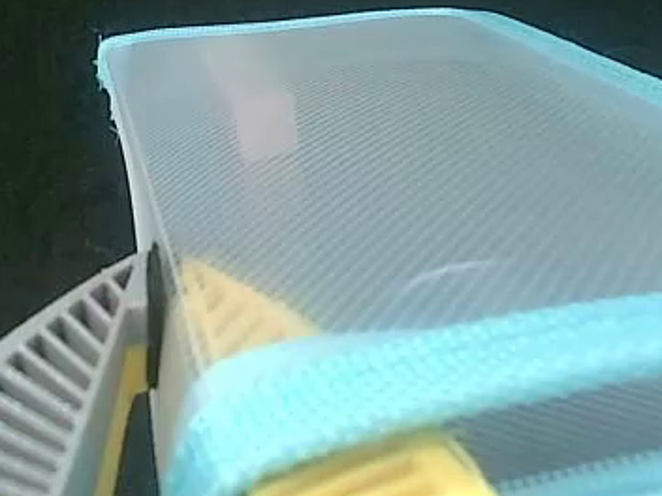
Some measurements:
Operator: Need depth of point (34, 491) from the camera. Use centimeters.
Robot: I'd estimate 8.9 cm.
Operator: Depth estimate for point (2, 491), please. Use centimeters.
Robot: It's about 8.8 cm away.
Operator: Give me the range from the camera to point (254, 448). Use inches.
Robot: Somewhere near 3.5 in.
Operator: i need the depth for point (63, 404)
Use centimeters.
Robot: Approximately 10.1 cm.
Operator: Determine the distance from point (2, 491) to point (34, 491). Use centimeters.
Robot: Straight line: 0.3 cm.
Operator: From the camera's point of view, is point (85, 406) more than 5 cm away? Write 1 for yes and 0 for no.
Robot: 1
